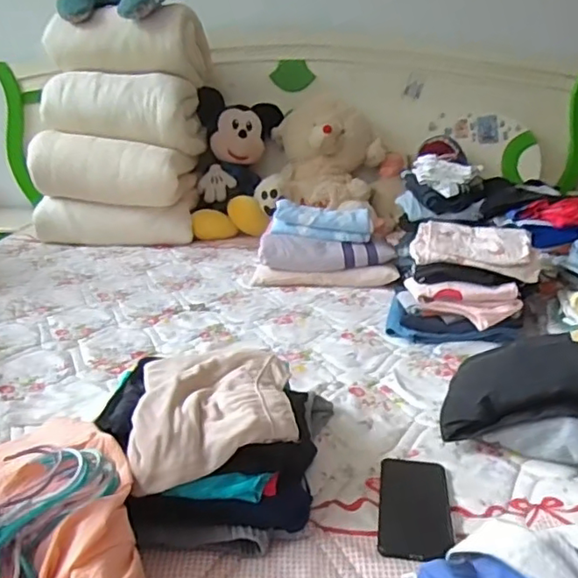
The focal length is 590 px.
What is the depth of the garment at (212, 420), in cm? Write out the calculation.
Opposite edges: (129, 432), (299, 432)
Physical size parallel to the image plane ≈ 19.9 cm
Size in the image = 299 − 129 = 170 px
Distance = focal length × physical size / size in the image = 590 × 19.9 / 170 = 69.1 cm
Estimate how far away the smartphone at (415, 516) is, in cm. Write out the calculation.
Opposite edges: (415, 460), (415, 561)
Physical size parallel to the image plane ≈ 11.4 cm
Size in the image = 561 − 460 = 101 px
Distance = focal length × physical size / size in the image = 590 × 11.4 / 101 = 66.6 cm
